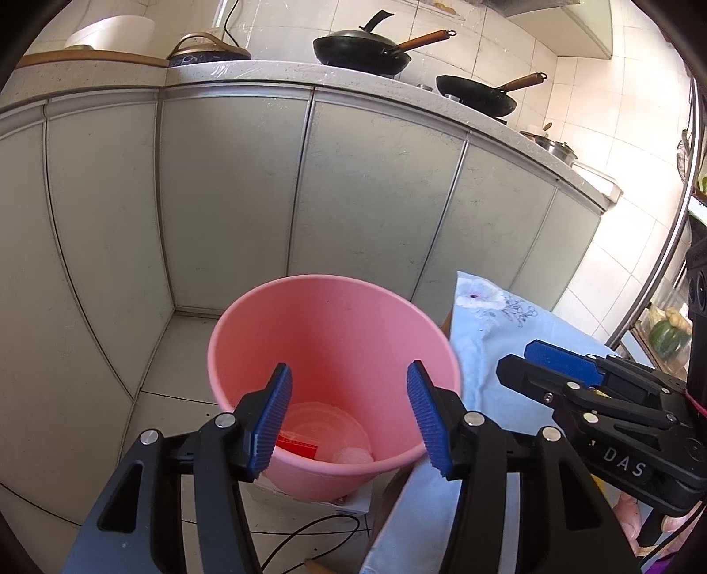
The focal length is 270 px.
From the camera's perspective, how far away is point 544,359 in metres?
0.14

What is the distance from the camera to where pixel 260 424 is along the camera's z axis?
0.08 meters

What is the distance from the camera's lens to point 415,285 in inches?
33.61

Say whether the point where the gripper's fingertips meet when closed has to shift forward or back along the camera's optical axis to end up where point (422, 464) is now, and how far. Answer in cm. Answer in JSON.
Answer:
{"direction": "forward", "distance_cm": 3.9}

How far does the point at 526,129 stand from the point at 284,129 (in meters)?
1.30

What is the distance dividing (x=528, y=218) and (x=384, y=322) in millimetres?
746

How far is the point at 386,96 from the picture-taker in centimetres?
49.0

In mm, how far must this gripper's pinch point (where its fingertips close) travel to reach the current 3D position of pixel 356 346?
231

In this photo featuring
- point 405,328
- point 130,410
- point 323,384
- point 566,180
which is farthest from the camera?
point 566,180

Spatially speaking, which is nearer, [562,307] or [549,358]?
[549,358]

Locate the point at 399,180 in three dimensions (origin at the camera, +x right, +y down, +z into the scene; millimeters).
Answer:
(122, -301, 638)

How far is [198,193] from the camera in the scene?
579 mm

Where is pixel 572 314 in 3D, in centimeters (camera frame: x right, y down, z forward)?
(100.4, 7.0, 93.7)

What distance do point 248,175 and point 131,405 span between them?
2.141 ft

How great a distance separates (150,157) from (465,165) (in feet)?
2.67

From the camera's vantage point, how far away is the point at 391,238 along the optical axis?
742mm

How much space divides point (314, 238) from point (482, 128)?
54.8cm

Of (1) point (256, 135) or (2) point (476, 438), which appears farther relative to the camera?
(1) point (256, 135)

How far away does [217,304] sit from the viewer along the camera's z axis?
802 millimetres

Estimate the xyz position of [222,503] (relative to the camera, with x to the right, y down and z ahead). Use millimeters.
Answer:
(-30, 47, 44)

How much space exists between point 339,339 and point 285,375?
250 mm

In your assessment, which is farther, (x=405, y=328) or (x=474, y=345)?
(x=405, y=328)

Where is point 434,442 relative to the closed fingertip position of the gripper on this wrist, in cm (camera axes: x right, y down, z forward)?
(2.8, 1.3, -5.2)

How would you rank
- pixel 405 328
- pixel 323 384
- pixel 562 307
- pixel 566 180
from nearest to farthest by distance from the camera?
pixel 405 328 → pixel 323 384 → pixel 566 180 → pixel 562 307

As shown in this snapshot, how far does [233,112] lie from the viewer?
0.47 metres

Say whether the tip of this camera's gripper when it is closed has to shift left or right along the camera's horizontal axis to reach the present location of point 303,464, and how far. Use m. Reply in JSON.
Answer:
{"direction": "left", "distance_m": 0.030}

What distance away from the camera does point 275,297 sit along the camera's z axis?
0.962 ft
